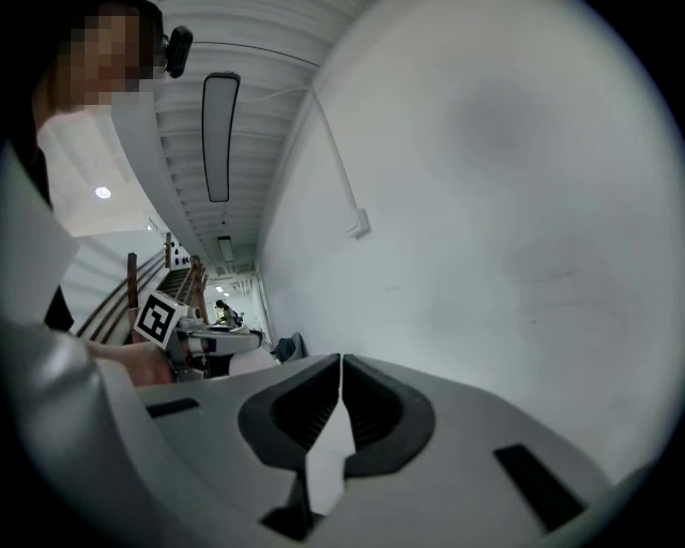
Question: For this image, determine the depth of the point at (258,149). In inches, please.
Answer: Its depth is about 48.8 inches.

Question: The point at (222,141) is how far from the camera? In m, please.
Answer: Roughly 0.739 meters.

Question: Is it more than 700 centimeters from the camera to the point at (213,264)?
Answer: no

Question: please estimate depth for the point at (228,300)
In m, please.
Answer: 5.101 meters, roughly.

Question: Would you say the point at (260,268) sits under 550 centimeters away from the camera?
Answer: yes

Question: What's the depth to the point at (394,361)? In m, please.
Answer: Looks like 0.544 meters.

